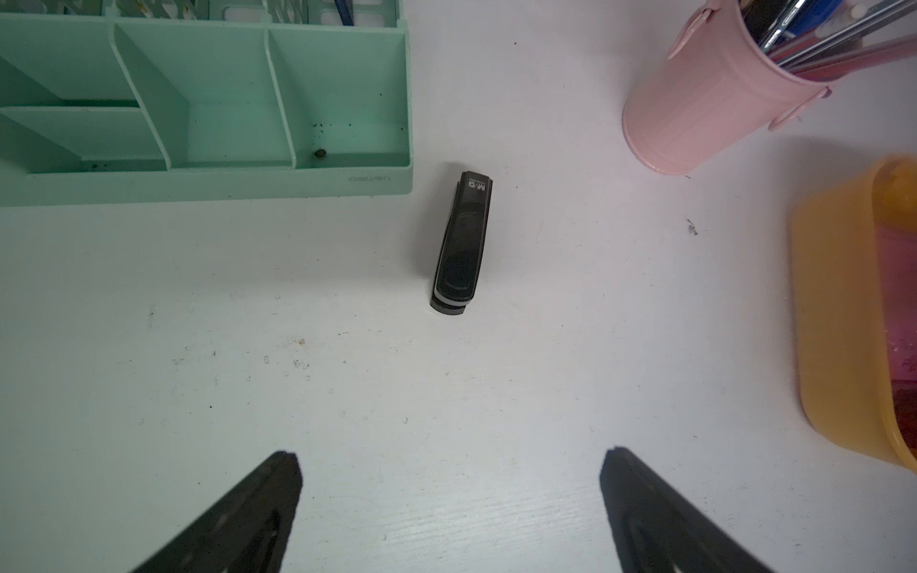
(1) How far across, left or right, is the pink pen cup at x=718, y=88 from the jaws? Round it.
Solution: 0.19 m right
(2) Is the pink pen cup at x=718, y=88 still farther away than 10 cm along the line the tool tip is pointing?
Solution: Yes
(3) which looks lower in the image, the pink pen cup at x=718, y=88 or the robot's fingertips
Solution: The robot's fingertips
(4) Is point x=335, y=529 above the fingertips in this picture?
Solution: No
